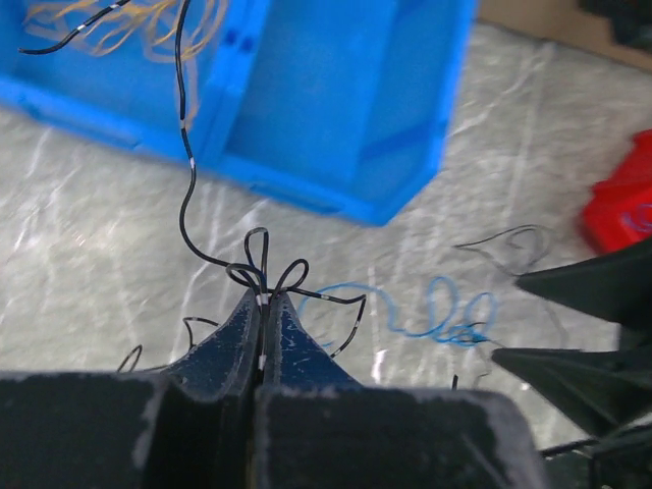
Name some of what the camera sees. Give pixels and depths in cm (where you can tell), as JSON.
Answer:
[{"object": "black cable", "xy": [182, 203]}, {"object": "blue bin", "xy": [317, 92], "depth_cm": 39.0}]

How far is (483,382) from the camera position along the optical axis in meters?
0.461

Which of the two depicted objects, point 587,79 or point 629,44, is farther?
point 587,79

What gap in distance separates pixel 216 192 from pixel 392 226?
168 millimetres

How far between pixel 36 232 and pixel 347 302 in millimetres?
262

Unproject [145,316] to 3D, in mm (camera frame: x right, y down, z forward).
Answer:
(-145, 57, 340)

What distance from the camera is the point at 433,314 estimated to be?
439mm

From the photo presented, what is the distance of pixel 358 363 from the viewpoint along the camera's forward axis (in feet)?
1.342

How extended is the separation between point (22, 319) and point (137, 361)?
3.51 inches

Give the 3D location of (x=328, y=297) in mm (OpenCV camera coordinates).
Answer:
(2, 48, 398)

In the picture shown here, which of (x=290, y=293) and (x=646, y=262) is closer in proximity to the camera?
(x=646, y=262)

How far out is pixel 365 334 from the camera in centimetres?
41.2

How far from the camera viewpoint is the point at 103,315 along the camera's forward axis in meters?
0.328

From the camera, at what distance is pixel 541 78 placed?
1.616ft

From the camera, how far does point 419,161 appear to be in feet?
1.020

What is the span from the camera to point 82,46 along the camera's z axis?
31.4cm

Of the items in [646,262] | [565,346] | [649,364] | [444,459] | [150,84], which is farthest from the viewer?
[565,346]

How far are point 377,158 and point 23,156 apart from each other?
273 mm
